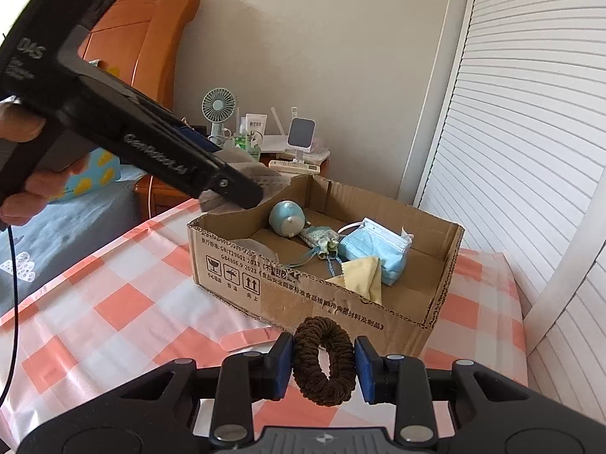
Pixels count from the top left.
Q: In terms of distance to the camera, which is greater: the small fan or the brown scrunchie?
A: Farther: the small fan
Q: In terms of distance to the camera, which is greater: the round blue plush toy or the cardboard box?
A: Farther: the round blue plush toy
Q: Please work out how wide the round blue plush toy is. Use centimetres.
A: Close to 4.6cm.
